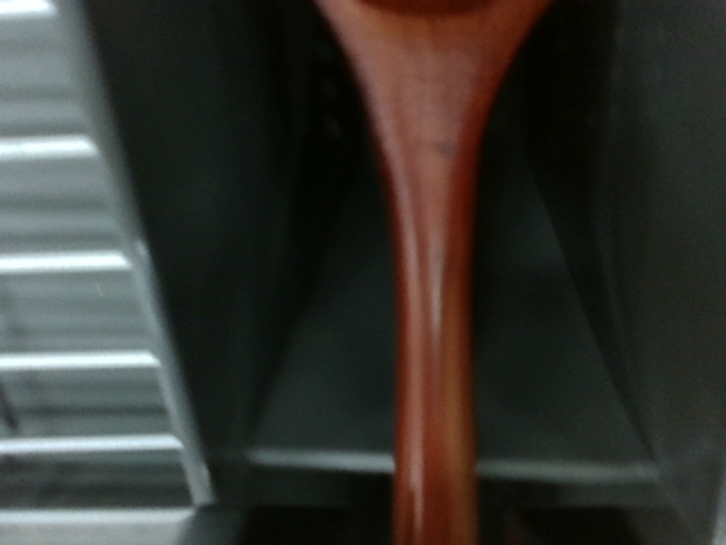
Between the spot at pixel (193,314) and the spot at pixel (48,28), the one closer to the camera is the spot at pixel (193,314).
From the lens, the spot at pixel (114,493) is about 0.22 m away.
Relative to the camera, the spot at pixel (3,493) sits at a depth of 0.22 m.
The direct distance between the spot at pixel (193,314) and the spot at pixel (48,28) works out to 0.13 m.
Measured from the camera, the spot at pixel (690,314) is 0.07 m away.
The spot at pixel (545,250) lies at roughly 0.12 m from the camera.
The spot at pixel (572,262) is at a depth of 0.11 m.
